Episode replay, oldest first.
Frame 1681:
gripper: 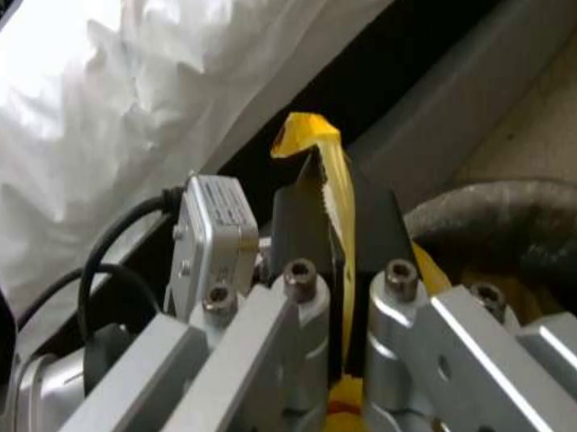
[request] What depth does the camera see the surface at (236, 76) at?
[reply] 45.7 cm.
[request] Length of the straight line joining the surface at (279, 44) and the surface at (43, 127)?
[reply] Just about 28.2 cm.
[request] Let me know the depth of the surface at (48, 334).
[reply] I'd estimate 54.0 cm.
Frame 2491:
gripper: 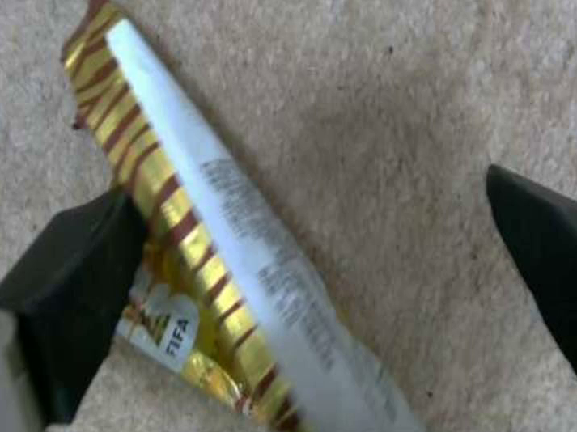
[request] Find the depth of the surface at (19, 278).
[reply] Approximately 7.7 cm.
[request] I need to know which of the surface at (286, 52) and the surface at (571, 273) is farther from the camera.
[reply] It would be the surface at (286, 52).
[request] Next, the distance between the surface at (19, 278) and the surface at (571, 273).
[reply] Close to 11.6 cm.
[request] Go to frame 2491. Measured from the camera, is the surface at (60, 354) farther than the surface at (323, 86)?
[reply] no
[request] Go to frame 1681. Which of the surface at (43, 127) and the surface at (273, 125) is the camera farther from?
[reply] I'd go with the surface at (273, 125).
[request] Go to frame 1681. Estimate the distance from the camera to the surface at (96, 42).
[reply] Estimated at 44.6 cm.
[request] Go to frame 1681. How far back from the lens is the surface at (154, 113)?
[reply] Around 45.0 cm.
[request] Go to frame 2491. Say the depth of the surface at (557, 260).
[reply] 9.1 cm, roughly.
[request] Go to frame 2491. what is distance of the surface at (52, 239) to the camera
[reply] Around 8.7 cm.
